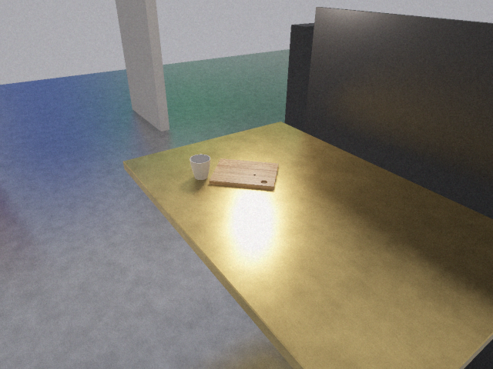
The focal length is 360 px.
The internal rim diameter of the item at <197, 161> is 54 millimeters.
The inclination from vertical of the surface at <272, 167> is 90°.
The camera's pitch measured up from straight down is 60°.
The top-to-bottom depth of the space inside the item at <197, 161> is 53 millimeters.
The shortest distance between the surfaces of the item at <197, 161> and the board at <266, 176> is 11 millimeters.
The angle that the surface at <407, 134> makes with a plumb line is 0°.
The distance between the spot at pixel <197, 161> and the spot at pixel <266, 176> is 200 millimeters.
